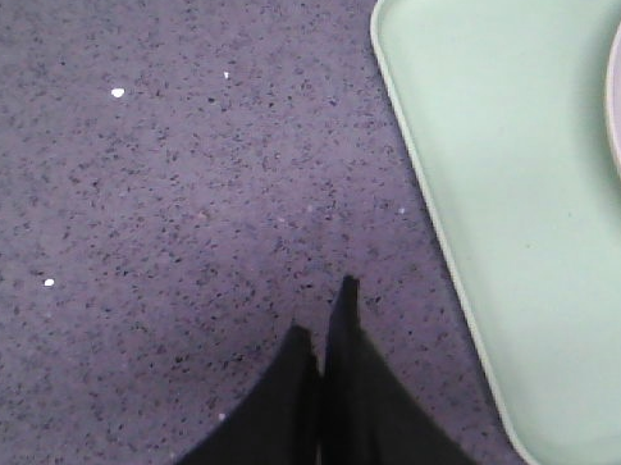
Judge whether the surface at [188, 179] lies more than 13 centimetres away from the camera.
Answer:
Yep.
Judge whether the surface at [270, 80] lies more than 10 centimetres away from the camera.
Answer:
Yep.
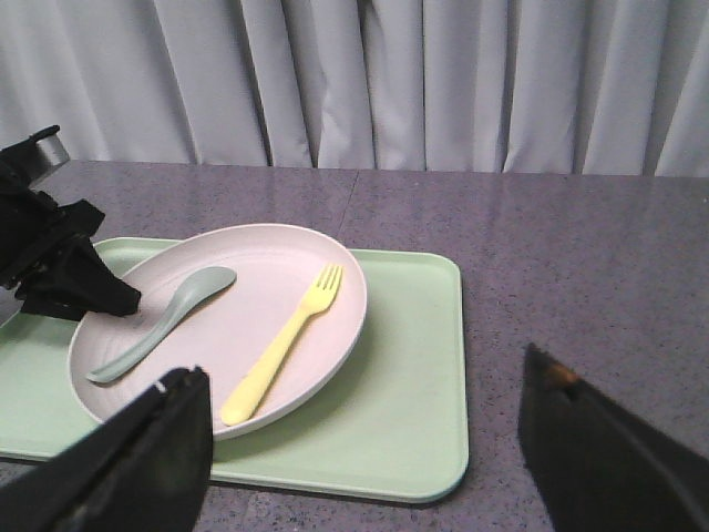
Judge whether the surface at [618, 408] lies more than 17 centimetres away from the camera.
Answer:
Nope.
Judge whether the surface at [247, 137] lies more than 200 centimetres away from the camera.
Answer:
Nope.
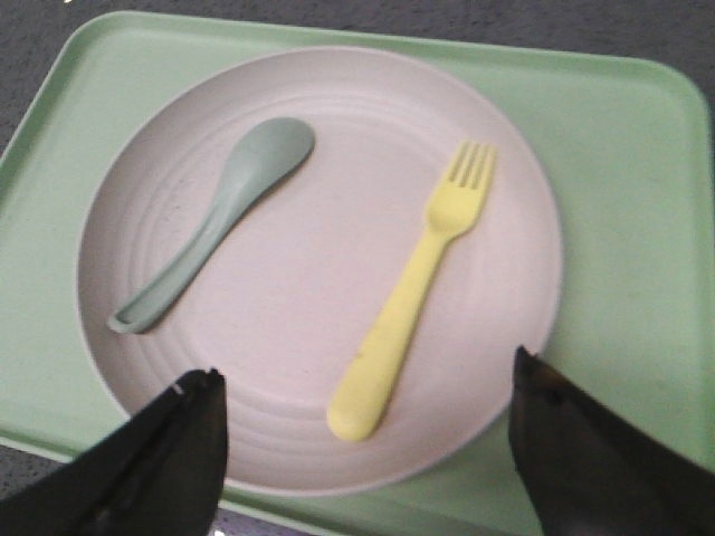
Judge whether the surface at [572, 487] lies more than 4.4 centimetres away from the camera.
Answer:
Yep.
Judge whether the surface at [209, 509] lies more than 20 centimetres away from the camera.
Answer:
Nope.
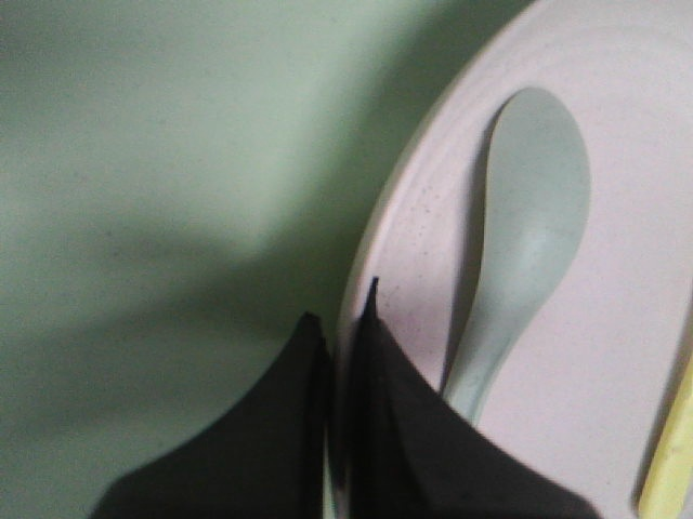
Judge whether the surface at [430, 182] lies more than 20 centimetres away from the camera.
Answer:
Nope.
Judge whether the surface at [318, 252] lies more than 20 centimetres away from the camera.
Answer:
Nope.
